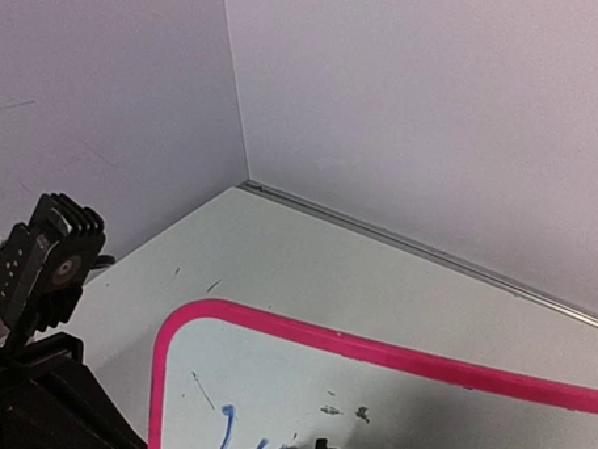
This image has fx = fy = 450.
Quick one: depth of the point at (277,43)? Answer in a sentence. The point at (277,43) sits 0.612m from the camera.
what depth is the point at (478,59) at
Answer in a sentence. Seen from the camera, the point at (478,59) lies at a depth of 0.437m.
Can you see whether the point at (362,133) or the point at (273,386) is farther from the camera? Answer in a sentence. Between the point at (362,133) and the point at (273,386), the one lying at greater depth is the point at (362,133).
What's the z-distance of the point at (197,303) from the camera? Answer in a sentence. The photo places the point at (197,303) at a depth of 0.150m.
